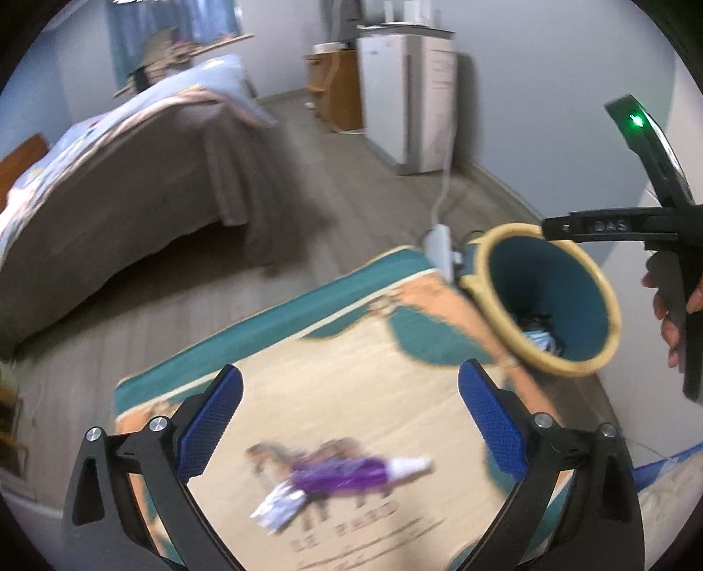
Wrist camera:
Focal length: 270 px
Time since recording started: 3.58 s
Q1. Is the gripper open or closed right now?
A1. Open

Q2. Camera distance of the point at x=553, y=310 (inches)? Answer in a sentence.
A2. From the look of it, the point at x=553, y=310 is 16.2 inches from the camera.

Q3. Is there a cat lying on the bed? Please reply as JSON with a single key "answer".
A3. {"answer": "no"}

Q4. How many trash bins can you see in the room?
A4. One

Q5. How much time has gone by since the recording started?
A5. 3.58 s

